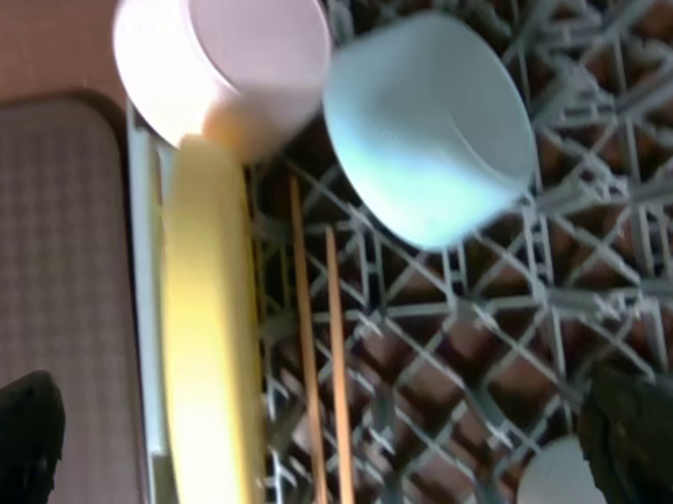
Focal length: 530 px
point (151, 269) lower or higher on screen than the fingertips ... higher
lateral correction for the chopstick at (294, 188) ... left
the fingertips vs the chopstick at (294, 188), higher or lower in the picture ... lower
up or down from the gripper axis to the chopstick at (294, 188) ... down
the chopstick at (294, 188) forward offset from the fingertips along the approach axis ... 0.242m
